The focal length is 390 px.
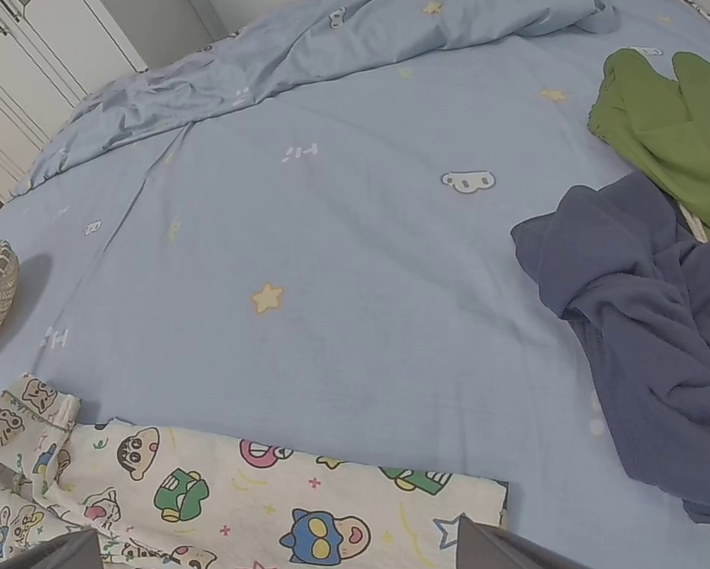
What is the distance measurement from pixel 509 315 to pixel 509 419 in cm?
8.0

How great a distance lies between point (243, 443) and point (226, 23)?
1.842m

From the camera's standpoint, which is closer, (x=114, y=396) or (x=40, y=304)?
(x=114, y=396)

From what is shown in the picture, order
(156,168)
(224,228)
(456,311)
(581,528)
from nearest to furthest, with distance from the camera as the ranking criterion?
(581,528)
(456,311)
(224,228)
(156,168)

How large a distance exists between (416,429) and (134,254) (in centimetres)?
44.6

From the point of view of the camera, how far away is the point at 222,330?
356 millimetres

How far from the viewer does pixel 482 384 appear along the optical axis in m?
0.264

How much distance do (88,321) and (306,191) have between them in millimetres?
331

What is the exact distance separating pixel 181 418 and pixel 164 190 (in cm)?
41.6

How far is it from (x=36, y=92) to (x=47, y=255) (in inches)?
48.26

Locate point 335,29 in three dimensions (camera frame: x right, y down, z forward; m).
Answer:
(-0.016, -0.459, 0.648)

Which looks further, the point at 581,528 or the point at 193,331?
the point at 193,331

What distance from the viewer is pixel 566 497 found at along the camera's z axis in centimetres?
20.5

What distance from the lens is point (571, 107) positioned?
0.430 meters

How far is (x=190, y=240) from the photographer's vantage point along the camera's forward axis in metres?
0.462

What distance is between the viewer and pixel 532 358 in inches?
10.48

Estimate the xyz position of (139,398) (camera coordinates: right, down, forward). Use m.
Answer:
(-0.212, 0.110, 0.330)

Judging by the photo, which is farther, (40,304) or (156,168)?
(156,168)

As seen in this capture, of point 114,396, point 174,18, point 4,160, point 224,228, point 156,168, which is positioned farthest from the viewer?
point 4,160

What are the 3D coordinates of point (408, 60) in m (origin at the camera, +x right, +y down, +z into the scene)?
(0.098, -0.366, 0.611)

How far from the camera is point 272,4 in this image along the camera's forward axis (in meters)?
1.428

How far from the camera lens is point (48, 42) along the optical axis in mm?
1048

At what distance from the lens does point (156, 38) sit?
1203mm
